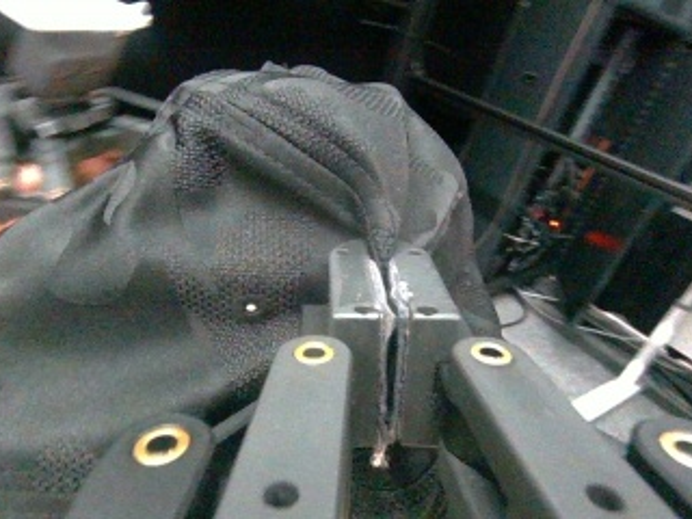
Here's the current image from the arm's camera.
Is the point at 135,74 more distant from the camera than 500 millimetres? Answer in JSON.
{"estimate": true}
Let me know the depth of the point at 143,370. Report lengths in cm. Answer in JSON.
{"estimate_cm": 10.0}
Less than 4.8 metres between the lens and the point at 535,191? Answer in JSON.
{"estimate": true}
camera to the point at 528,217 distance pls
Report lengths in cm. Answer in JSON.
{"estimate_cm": 204.6}
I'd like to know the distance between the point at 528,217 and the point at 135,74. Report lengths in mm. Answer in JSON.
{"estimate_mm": 1618}
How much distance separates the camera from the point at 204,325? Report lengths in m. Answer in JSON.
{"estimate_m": 0.105}
